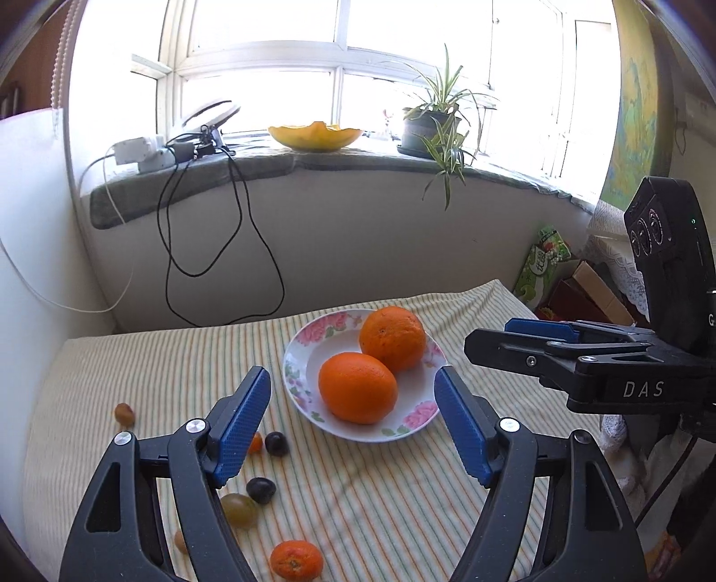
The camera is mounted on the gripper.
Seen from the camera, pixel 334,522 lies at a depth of 17.1 centimetres.
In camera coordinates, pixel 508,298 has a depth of 43.8 centimetres.
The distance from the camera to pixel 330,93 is 96.1 centimetres.
